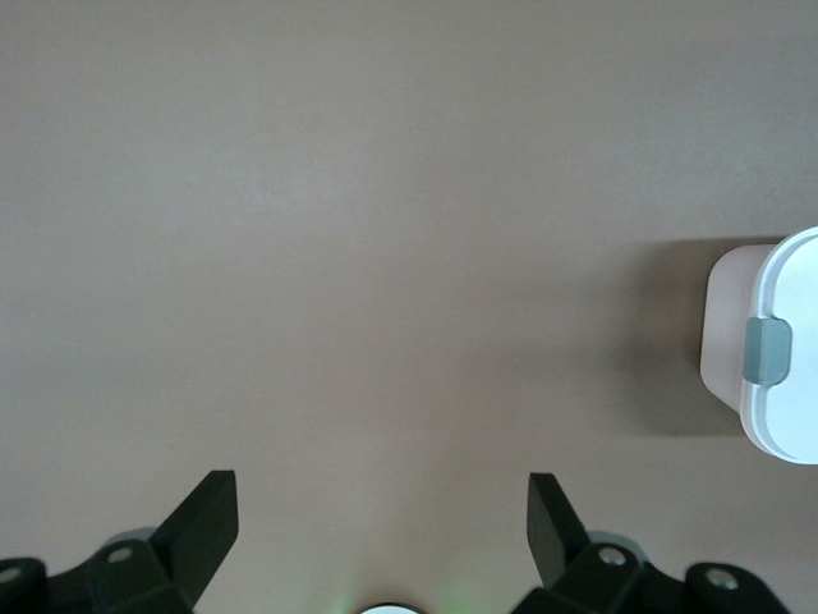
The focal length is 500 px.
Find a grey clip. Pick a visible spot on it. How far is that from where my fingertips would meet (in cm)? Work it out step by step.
Where the fingertips would meet: at (381, 499), depth ~ 16.4 cm
Grey clip: at (768, 352), depth ~ 47.2 cm
Forward = object depth - fingertip depth = 47.2 - 16.4 = 30.8 cm
Right of the fingertips ~ 35.3 cm
Down from the fingertips ~ -2.4 cm
Total distance = sqrt(forward**2 + right**2 + down**2) = sqrt(30.8**2 + 35.3**2 + (-2.4)**2) = 46.9 cm
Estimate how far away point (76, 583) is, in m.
0.10
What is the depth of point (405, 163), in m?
0.61
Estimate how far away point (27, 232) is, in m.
0.64
